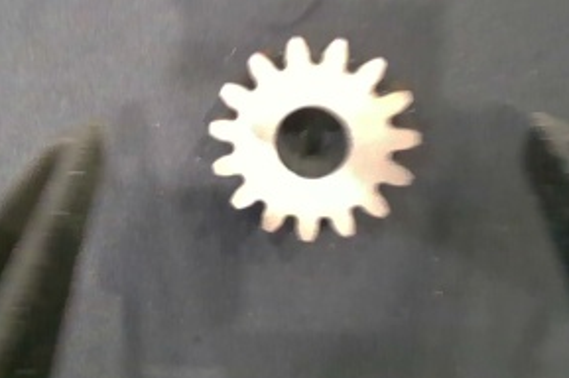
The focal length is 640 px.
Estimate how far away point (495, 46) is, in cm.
14.2
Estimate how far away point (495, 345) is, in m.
0.162
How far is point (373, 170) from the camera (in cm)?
12.6
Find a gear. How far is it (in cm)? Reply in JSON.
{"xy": [310, 91], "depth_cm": 12.5}
